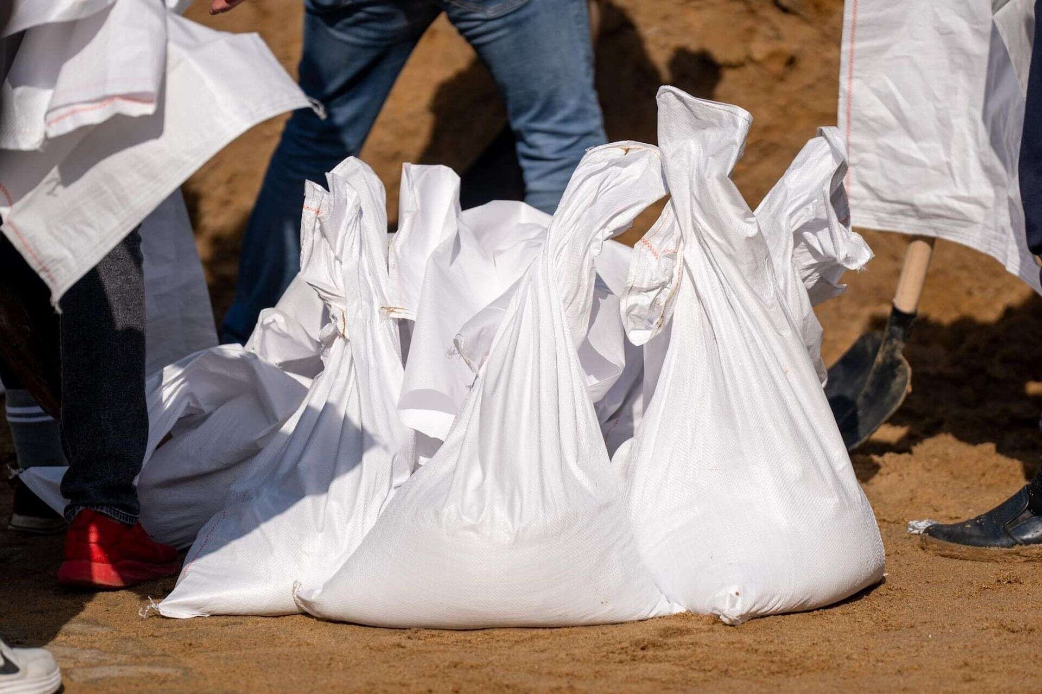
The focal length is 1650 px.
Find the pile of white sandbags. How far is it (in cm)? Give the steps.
Location: (529, 406)
Edges: (144, 489), (816, 343)
Span in pixels = √((816 − 144)² + (489 − 343)²) = 688 px
True span ≈ 100.0 cm
Depth = focal length × true span / span in pixels = 1650 × 100.0 / 688 = 239.8 cm
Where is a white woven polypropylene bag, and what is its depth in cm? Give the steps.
Location: (737, 413)
Edges: (687, 96), (770, 613)
Span in pixels = √((770 − 687)² + (613 − 96)²) = 524 px
True span ≈ 74.7 cm
Depth = focal length × true span / span in pixels = 1650 × 74.7 / 524 = 235.2 cm
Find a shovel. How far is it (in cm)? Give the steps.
Location: (880, 357)
Edges: (844, 443), (929, 236)
Span in pixels = √((929 − 844)² + (443 − 236)²) = 224 px
True span ≈ 43.6 cm
Depth = focal length × true span / span in pixels = 1650 × 43.6 / 224 = 321.2 cm
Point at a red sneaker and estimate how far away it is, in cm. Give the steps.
Location: (113, 553)
Edges: (65, 548), (179, 562)
Span in pixels = √((179 − 65)² + (562 − 548)²) = 115 px
True span ≈ 17.2 cm
Depth = focal length × true span / span in pixels = 1650 × 17.2 / 115 = 246.8 cm
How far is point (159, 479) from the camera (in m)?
2.644
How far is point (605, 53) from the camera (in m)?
4.068
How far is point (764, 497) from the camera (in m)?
2.314
